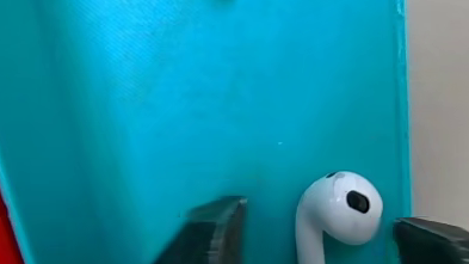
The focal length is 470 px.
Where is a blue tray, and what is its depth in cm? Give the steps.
Position in the image: (152, 91)
Opposite edges: (0, 182), (409, 160)
Size in the image = sqrt((409 - 0)^2 + (182 - 160)^2) = 410 px
Real size ≈ 8.1 cm
Distance = focal length * real size / size in the image = 470 * 8.1 / 410 = 9.3 cm
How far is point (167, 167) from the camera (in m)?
0.11
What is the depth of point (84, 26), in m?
0.10
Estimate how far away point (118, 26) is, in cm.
10.0
